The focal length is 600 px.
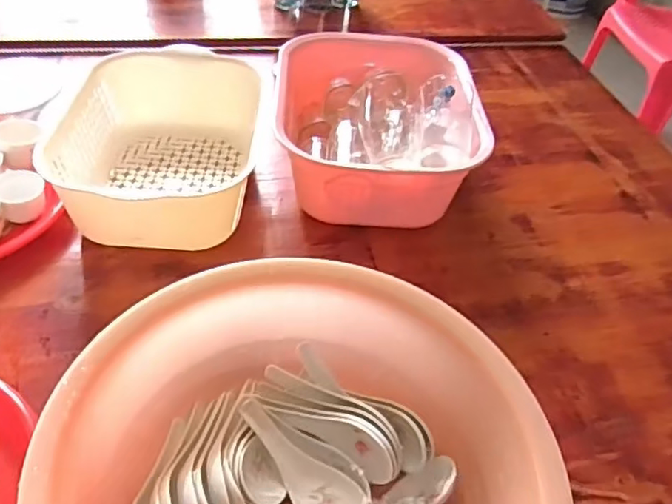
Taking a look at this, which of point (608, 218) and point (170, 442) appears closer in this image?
point (170, 442)

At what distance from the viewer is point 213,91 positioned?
29.91 inches

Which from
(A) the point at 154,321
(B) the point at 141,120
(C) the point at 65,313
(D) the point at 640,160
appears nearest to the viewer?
(A) the point at 154,321

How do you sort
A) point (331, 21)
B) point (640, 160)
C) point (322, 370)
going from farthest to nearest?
point (331, 21)
point (640, 160)
point (322, 370)

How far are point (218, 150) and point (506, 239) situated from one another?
37.5 cm

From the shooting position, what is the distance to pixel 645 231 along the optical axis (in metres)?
0.704

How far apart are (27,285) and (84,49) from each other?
521 millimetres

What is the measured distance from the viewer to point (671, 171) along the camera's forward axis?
0.811 meters

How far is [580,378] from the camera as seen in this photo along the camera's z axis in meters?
0.567

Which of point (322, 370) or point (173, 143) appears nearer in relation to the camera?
point (322, 370)

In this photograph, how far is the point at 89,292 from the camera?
22.97 inches

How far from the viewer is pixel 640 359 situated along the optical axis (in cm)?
58.7

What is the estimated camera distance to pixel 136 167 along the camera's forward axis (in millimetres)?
732

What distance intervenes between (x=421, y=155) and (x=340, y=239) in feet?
0.424

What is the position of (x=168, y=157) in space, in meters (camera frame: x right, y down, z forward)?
(-0.215, -0.121, 0.752)

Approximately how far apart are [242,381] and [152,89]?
42.5 centimetres

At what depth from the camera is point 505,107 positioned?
93.2 cm

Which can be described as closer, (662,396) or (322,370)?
(322,370)

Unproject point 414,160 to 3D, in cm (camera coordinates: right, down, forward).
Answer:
(8.2, -9.6, 63.0)

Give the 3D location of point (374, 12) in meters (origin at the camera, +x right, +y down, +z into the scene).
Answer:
(0.068, -0.433, 1.077)

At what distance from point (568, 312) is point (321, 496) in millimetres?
325

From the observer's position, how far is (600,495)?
48.9cm

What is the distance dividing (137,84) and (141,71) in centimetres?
1.7
